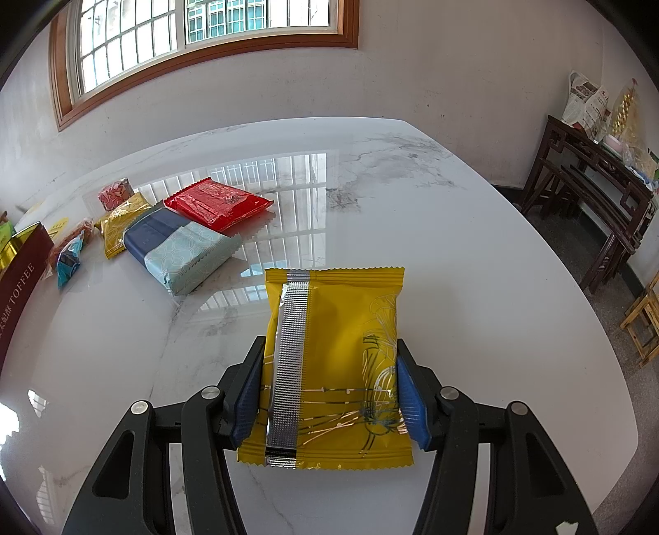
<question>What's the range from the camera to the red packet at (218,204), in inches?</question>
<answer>Estimated at 7.7 in.</answer>
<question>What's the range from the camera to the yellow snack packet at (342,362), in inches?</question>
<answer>Estimated at 3.6 in.</answer>
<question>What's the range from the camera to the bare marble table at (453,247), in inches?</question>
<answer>Estimated at 7.0 in.</answer>
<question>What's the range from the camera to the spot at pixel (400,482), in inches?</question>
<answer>Estimated at 3.1 in.</answer>
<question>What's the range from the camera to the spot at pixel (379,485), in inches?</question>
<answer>Estimated at 3.1 in.</answer>
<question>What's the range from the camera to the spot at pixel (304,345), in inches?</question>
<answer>Estimated at 3.7 in.</answer>
